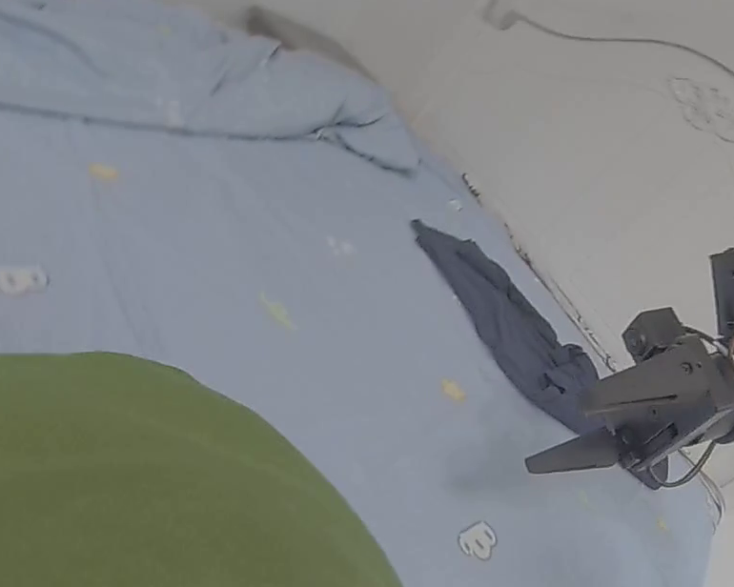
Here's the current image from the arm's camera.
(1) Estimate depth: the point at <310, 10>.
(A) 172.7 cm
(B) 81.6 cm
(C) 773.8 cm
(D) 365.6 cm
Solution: A
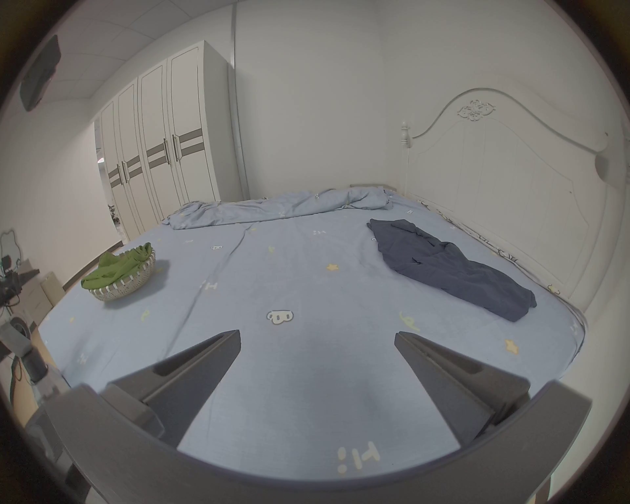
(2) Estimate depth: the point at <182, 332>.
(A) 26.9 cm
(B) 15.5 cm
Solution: A
